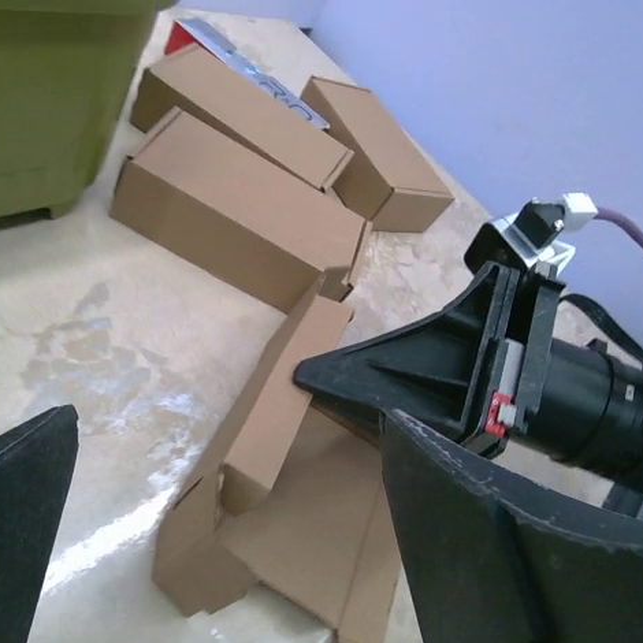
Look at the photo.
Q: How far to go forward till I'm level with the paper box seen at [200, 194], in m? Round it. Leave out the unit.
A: 0.24
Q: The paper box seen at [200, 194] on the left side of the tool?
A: Yes.
